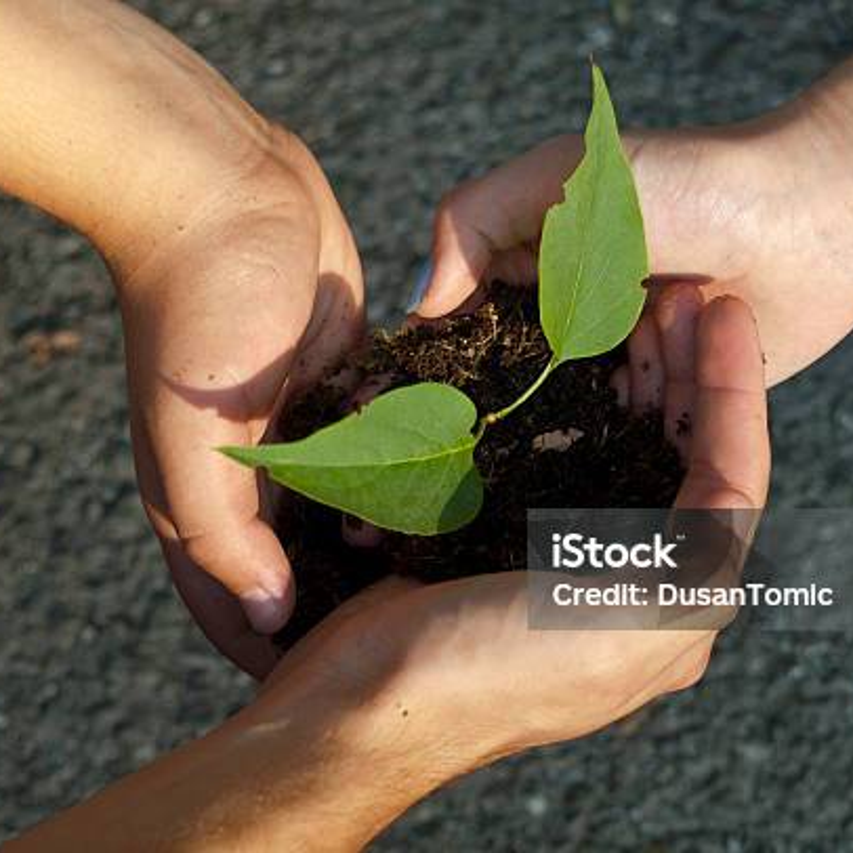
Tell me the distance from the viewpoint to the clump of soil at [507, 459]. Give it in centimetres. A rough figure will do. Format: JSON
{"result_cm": 63}
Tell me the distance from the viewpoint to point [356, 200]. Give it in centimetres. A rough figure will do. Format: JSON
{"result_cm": 84}
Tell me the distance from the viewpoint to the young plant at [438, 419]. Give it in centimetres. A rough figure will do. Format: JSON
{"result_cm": 57}
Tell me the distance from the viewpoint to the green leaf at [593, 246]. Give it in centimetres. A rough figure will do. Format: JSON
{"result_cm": 58}
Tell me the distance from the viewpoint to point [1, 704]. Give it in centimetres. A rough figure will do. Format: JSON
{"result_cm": 79}
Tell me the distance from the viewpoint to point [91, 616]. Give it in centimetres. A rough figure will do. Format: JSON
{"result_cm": 80}
